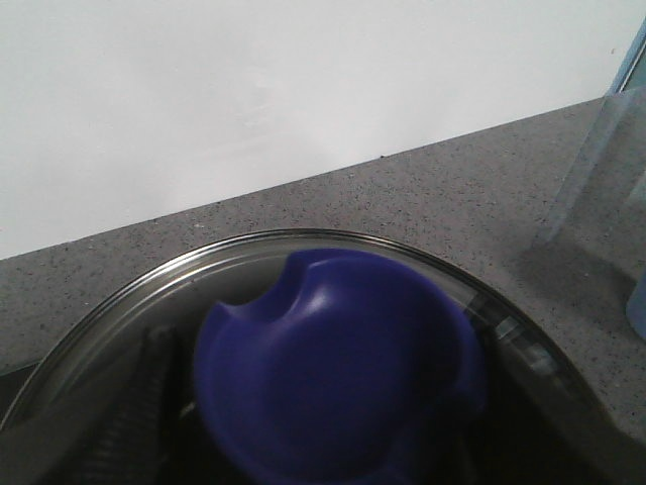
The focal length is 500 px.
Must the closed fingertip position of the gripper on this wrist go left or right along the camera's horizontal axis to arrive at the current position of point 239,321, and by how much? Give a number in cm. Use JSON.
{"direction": "left", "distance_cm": 1.8}

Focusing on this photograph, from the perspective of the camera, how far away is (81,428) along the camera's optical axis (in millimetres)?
71

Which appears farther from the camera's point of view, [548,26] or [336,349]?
[548,26]

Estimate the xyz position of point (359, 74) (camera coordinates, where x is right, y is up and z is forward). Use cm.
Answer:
(3.0, 12.3, 41.3)

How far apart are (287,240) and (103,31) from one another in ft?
0.638

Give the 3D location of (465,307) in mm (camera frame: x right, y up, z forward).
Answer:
(50, -30, 176)

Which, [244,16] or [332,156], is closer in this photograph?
[244,16]

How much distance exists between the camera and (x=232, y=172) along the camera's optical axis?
41.2 centimetres

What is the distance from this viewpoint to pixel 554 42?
52.2cm

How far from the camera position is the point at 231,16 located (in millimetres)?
329

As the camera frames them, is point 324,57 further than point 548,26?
No

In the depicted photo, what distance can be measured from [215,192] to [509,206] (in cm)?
26.7

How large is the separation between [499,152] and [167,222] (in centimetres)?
34.4

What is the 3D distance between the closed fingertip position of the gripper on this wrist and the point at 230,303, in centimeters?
6.7

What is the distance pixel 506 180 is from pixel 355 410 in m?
0.435

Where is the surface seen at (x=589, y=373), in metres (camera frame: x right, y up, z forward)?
(0.179, -0.101, 0.338)

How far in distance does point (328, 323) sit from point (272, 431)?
2.8 cm

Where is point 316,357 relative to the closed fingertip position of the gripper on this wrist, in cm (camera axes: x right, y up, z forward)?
(-0.1, 0.3, -0.6)

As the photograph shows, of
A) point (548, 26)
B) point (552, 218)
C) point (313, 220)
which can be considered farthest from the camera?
point (548, 26)

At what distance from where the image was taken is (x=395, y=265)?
123mm

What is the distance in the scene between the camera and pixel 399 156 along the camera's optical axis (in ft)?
1.659

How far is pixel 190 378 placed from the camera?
0.389ft

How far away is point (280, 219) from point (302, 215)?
0.064ft

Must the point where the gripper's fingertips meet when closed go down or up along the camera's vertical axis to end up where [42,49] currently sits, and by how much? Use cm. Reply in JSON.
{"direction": "up", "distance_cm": 13.1}

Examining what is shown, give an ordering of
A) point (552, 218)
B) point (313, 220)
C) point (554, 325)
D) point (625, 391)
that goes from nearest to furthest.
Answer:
point (625, 391)
point (554, 325)
point (313, 220)
point (552, 218)

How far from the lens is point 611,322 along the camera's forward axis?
0.373m

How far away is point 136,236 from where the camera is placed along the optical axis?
0.386 metres
